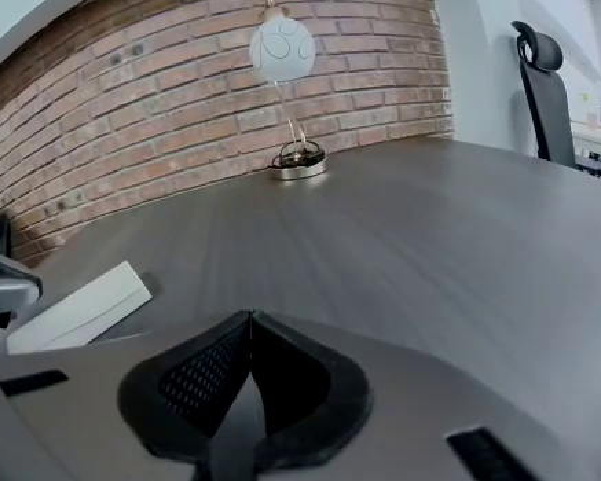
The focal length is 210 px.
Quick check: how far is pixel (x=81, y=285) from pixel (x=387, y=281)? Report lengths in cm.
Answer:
38.2 centimeters
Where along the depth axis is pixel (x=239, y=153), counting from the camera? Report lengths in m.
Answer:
0.538 meters
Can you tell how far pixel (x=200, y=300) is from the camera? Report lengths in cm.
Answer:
17.7 centimeters
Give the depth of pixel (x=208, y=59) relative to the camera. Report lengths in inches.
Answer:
15.3 inches
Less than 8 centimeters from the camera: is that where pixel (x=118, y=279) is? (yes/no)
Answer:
no
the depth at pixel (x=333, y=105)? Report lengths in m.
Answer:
0.550 meters
